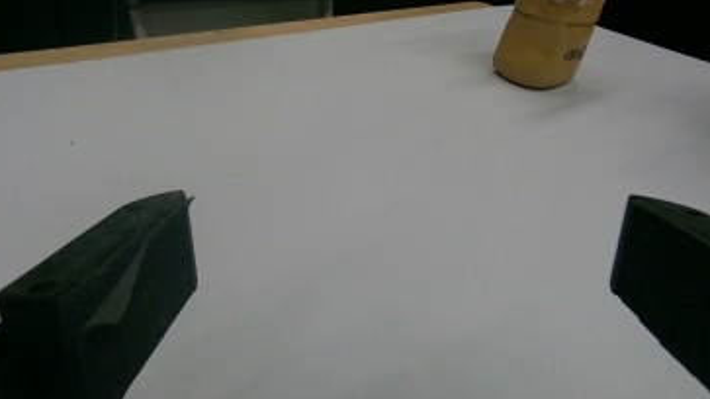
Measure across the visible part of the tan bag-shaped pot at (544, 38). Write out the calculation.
True size ≈ 7.2 cm
Opposite edges: (512, 19), (586, 49)
Size in pixels = √((586 − 512)² + (49 − 19)²) = 80 px
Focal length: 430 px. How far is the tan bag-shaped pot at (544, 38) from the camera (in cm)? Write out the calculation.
Distance from the camera = focal length × true size / size in pixels = 430 × 7.2 / 80 = 38.7 cm
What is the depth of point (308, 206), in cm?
23.4
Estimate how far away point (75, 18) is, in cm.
143.2
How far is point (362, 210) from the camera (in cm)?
23.6
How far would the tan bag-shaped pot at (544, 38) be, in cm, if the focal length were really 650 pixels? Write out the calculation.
Distance from the camera = focal length × true size / size in pixels = 650 × 7.2 / 80 = 58.5 cm
